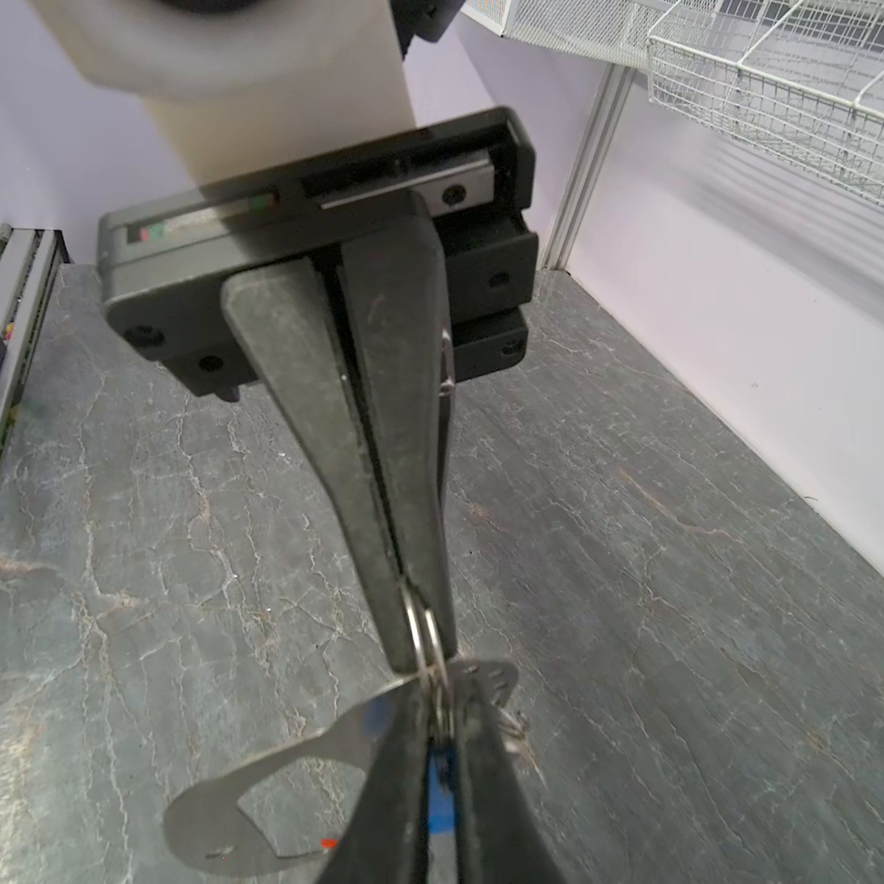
| depth of the blue-tagged key seen at (440, 800) | 7 centimeters. |
